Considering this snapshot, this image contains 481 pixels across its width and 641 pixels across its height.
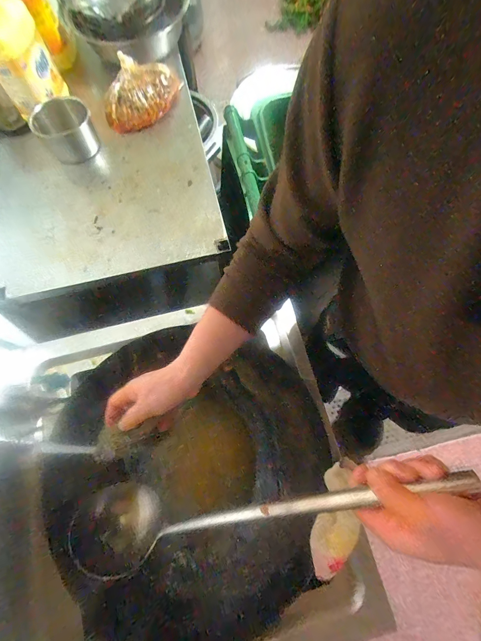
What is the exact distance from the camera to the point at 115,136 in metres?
0.81

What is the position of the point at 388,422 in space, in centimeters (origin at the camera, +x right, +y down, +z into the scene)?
(25.9, 18.0, 52.2)

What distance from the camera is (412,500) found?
0.28m

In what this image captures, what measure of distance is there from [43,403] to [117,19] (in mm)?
940

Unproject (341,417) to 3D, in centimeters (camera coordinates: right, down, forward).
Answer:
(18.9, 18.2, 55.7)

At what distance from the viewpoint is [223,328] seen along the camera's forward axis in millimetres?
427

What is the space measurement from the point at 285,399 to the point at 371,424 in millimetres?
160

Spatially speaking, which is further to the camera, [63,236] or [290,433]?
[63,236]

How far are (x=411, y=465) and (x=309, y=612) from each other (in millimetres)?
403

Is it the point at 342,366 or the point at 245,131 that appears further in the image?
the point at 245,131

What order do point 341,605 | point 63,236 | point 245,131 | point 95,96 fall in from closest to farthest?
point 341,605 < point 63,236 < point 245,131 < point 95,96

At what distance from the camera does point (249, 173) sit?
0.63 m

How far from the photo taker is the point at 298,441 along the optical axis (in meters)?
0.57

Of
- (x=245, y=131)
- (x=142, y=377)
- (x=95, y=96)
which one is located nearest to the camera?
(x=142, y=377)

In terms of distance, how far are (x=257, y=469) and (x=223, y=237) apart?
474mm

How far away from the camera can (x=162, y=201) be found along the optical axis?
0.68 metres

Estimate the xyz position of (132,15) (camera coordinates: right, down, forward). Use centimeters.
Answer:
(-27.7, -78.1, 76.1)

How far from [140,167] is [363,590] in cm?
92.8

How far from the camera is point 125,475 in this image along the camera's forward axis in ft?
1.73

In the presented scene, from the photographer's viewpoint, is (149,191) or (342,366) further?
(149,191)

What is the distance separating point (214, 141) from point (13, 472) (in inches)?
41.74

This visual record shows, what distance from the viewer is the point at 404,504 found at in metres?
0.28

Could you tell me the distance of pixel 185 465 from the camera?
1.832 ft
